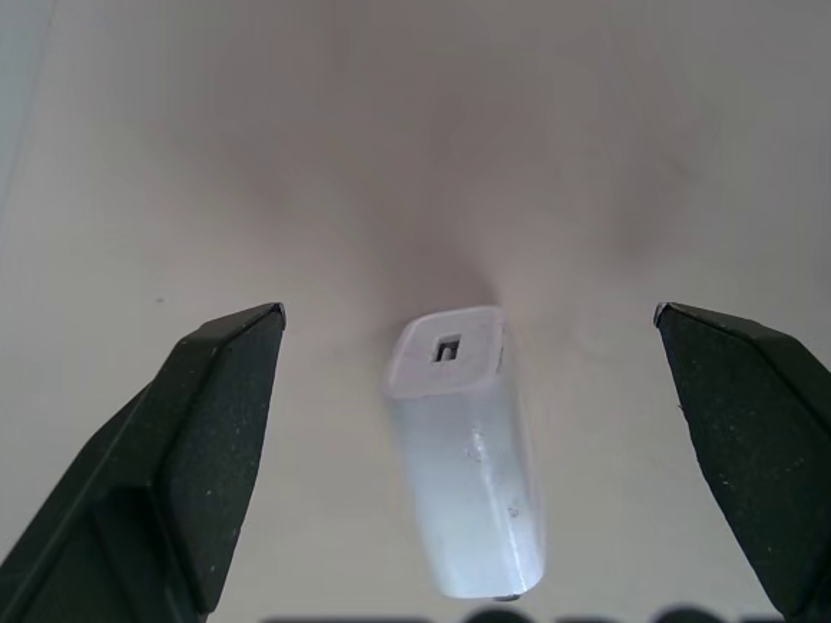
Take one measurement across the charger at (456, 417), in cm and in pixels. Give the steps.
Actual size ~ 5.8 cm
Opposite edges: (436, 314), (491, 597)
Apparent size = sqrt((491 - 436)**2 + (597 - 314)**2) = 288 px
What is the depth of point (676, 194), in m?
0.117
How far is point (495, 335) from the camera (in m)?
0.113
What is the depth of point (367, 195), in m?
0.131
